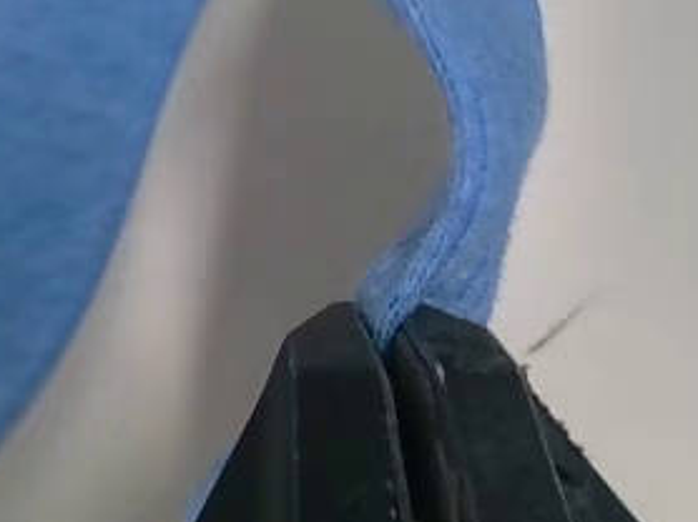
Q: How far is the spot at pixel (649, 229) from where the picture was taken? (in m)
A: 0.195 meters
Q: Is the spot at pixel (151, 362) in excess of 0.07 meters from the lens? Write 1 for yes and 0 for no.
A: 1
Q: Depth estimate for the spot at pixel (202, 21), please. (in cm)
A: 18.8 centimeters
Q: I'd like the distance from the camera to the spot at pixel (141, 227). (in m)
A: 0.167 meters
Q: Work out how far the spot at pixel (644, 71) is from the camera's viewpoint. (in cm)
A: 21.2 centimeters
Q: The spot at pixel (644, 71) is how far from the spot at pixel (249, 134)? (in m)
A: 0.088 meters
